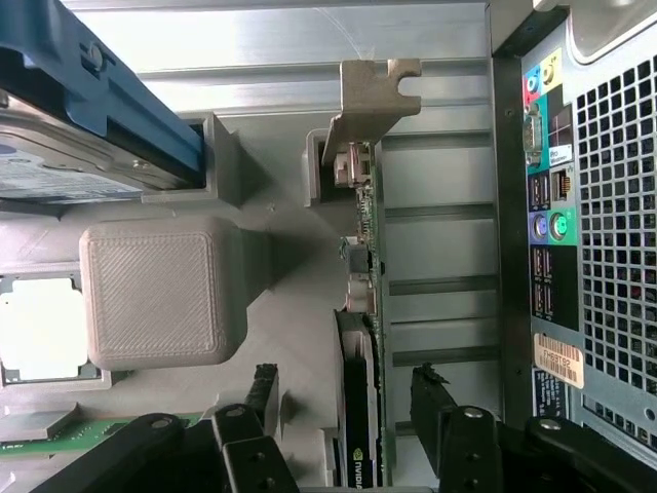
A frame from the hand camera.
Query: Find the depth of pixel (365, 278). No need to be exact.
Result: around 6 in
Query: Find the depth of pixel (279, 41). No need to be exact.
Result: around 9 in
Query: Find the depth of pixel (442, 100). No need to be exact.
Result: around 9 in
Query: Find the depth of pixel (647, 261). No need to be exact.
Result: around 5 in
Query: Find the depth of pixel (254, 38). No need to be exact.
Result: around 9 in
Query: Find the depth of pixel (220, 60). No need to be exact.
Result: around 9 in
